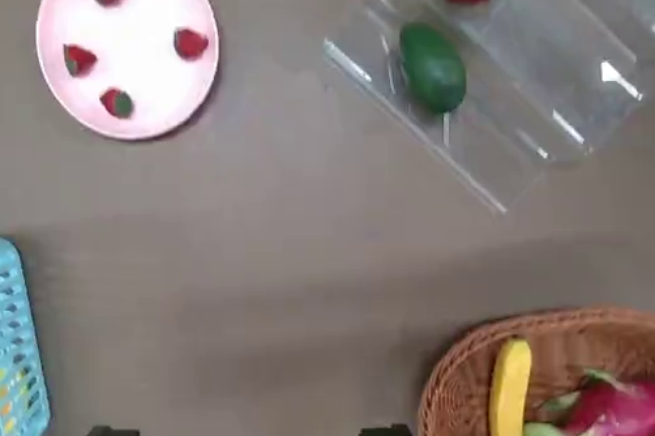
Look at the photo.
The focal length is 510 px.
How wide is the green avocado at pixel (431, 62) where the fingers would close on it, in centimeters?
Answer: Close to 5.5cm.
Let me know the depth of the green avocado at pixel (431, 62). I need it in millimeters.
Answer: 498mm.
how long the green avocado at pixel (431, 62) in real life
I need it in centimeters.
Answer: It measures roughly 8.9cm.
